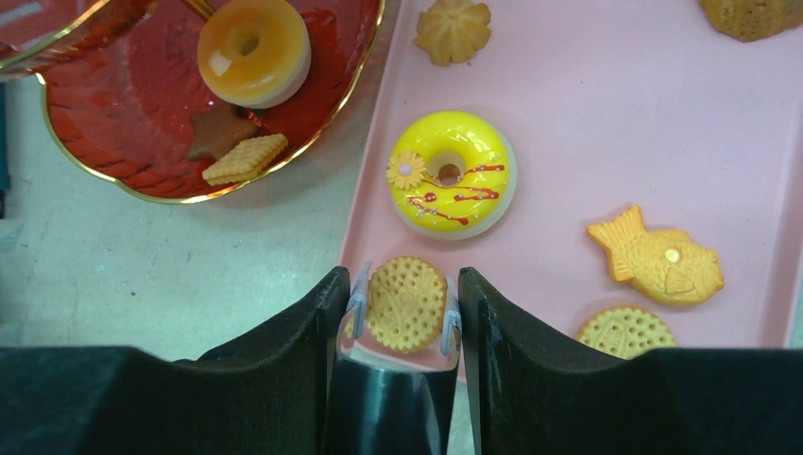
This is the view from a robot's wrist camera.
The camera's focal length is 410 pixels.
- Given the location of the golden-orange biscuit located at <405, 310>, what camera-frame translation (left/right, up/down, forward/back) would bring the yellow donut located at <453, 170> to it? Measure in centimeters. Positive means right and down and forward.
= (-2, +6, -8)
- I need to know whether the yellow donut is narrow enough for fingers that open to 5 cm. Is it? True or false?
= false
